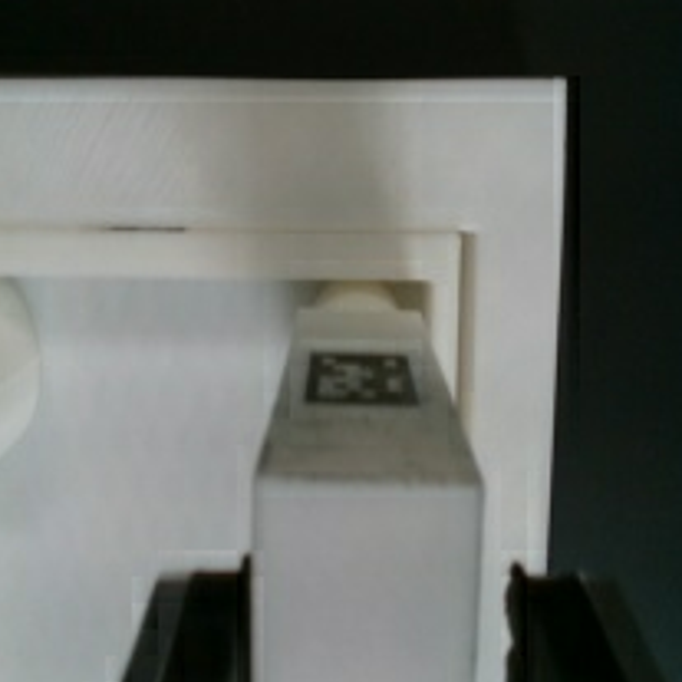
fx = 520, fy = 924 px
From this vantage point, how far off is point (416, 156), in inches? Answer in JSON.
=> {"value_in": 4.9}
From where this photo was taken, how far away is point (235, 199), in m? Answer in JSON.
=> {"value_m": 0.128}
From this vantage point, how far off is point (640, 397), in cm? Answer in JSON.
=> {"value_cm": 15.8}
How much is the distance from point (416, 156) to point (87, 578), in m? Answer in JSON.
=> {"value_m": 0.128}
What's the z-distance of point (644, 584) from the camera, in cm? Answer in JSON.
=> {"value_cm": 16.6}
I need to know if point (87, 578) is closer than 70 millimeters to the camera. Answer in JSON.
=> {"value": false}
